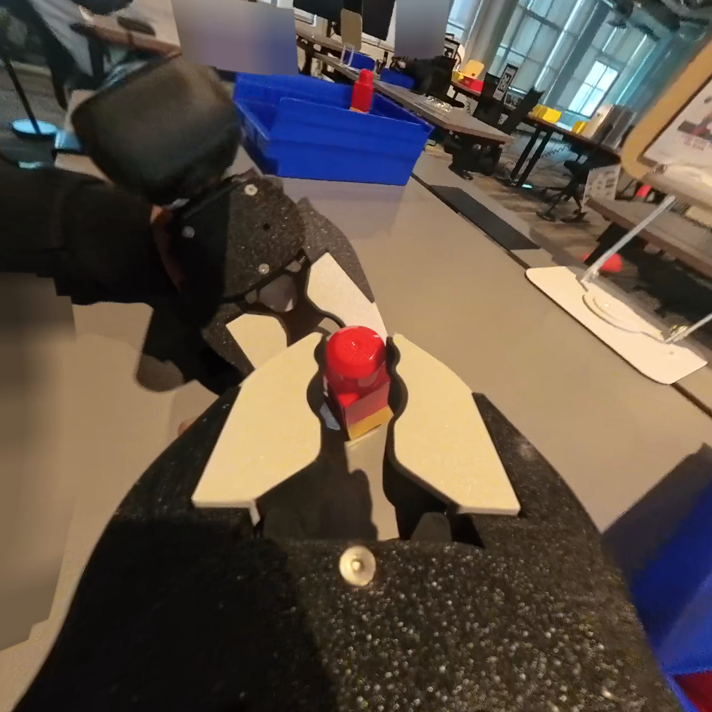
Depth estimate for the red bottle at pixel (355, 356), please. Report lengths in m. About 0.129 m
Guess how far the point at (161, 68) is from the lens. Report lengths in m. About 0.080 m
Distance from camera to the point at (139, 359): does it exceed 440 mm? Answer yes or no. No
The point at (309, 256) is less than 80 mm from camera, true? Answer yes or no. No
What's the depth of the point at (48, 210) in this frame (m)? About 0.204 m
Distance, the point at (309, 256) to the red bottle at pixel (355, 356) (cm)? About 7.9 cm
